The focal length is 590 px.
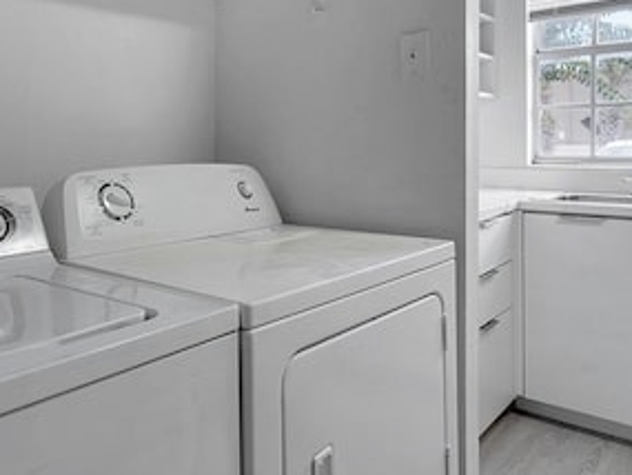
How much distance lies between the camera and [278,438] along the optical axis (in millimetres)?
1032

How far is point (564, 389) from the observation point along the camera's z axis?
9.58ft

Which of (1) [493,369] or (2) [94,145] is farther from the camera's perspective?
(1) [493,369]

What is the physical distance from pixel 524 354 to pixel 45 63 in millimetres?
2458

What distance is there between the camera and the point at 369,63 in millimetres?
1743

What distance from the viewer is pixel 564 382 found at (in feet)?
9.57

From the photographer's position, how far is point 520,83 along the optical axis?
11.9ft

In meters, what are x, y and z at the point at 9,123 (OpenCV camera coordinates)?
(-0.85, -0.31, 1.49)

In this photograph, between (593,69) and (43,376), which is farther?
(593,69)

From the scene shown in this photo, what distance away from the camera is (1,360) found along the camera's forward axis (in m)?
0.68

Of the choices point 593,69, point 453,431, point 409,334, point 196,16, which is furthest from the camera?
point 593,69

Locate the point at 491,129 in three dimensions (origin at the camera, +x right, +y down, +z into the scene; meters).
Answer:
(1.03, -0.68, 3.72)

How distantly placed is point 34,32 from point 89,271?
792 mm

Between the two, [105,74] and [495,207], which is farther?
[495,207]

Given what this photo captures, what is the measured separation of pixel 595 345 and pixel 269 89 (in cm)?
184

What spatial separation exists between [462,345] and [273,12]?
3.84 feet

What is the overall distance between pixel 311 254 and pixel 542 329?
1.88 m

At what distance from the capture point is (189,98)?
200cm

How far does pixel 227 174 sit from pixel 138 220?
0.41 metres

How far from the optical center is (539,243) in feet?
9.51

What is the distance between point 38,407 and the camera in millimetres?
680

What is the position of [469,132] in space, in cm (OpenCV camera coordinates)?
(40, -30, 166)

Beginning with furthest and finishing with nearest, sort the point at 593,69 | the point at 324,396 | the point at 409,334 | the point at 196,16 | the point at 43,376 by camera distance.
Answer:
1. the point at 593,69
2. the point at 196,16
3. the point at 409,334
4. the point at 324,396
5. the point at 43,376
